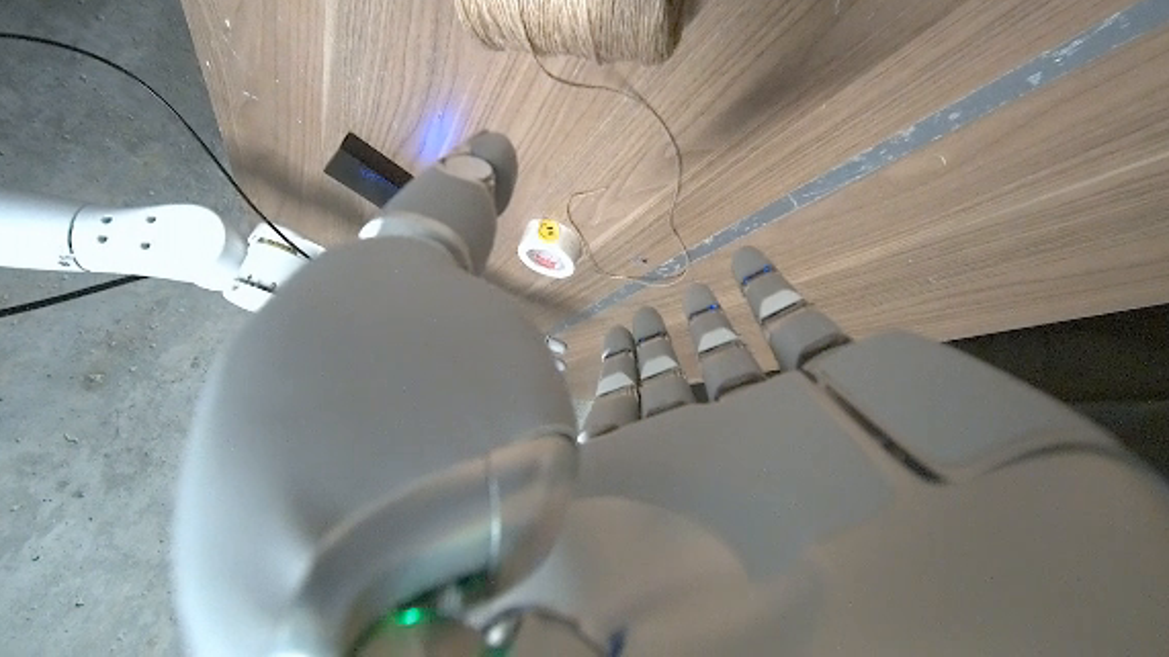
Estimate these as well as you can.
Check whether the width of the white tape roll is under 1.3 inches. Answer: No.
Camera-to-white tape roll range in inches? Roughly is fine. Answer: About 19 inches.
